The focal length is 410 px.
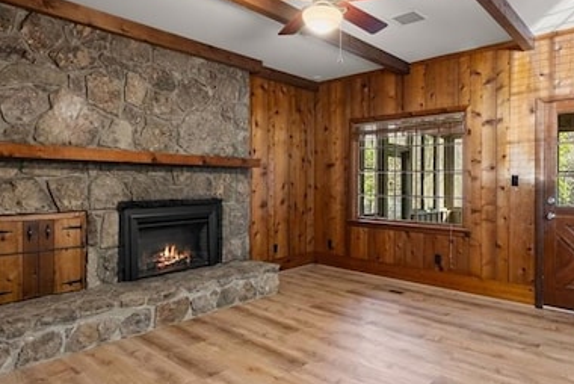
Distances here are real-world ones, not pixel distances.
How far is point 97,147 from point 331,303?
8.61 ft

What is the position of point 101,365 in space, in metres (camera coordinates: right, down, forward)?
(-1.22, 1.14, 2.82)

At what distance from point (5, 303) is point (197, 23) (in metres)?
2.78

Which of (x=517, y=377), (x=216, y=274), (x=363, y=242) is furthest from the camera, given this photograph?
(x=363, y=242)

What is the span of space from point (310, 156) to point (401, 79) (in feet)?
5.59

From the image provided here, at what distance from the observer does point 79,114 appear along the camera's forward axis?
359 centimetres

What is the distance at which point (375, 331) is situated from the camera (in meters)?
3.31

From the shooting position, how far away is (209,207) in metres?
4.50

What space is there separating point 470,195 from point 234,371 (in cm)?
316

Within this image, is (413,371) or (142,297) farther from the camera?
(142,297)

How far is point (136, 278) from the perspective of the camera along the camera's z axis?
3.86 m

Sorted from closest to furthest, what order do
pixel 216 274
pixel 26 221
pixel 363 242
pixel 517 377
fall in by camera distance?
pixel 517 377, pixel 26 221, pixel 216 274, pixel 363 242

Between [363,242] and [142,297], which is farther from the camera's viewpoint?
[363,242]

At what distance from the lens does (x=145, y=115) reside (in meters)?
4.02

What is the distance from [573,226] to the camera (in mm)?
3756

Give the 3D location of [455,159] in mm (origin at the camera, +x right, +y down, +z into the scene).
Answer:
(1983, -387, 4750)

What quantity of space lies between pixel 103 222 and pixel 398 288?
3.15 meters

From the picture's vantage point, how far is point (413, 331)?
331 cm

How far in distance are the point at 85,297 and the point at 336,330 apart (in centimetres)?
201

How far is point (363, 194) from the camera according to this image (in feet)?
18.4

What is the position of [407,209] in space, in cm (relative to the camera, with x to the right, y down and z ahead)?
(155, 22, 524)

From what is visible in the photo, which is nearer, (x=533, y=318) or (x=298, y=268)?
(x=533, y=318)

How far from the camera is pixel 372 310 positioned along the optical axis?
3.86m
